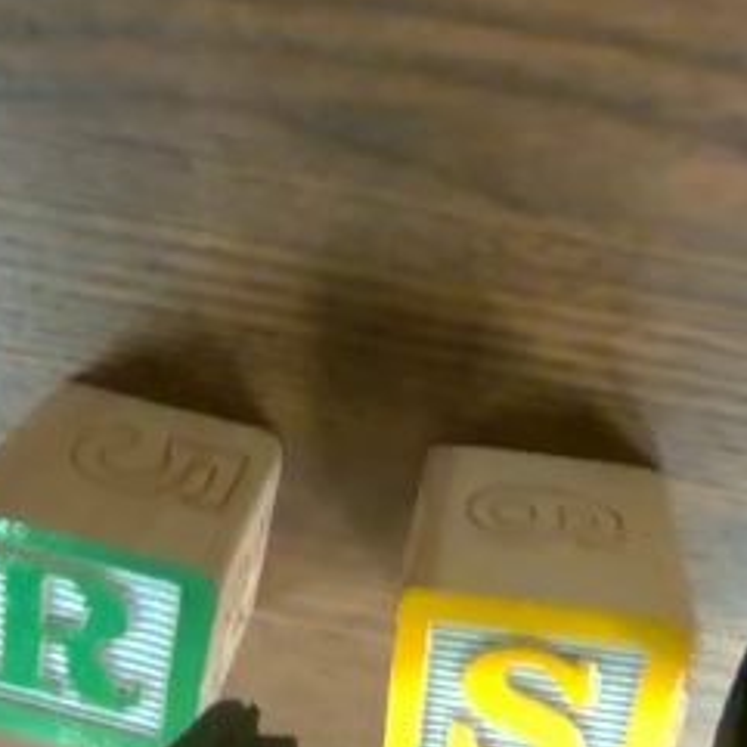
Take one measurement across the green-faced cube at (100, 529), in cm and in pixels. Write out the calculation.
Actual size: about 4.1 cm
Edges: (47, 743), (133, 400)
Size in pixels = sqrt((133 - 47)^2 + (743 - 400)^2) = 354 px
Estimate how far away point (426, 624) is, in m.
0.10
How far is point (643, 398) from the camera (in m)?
0.12
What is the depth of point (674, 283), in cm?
11.7
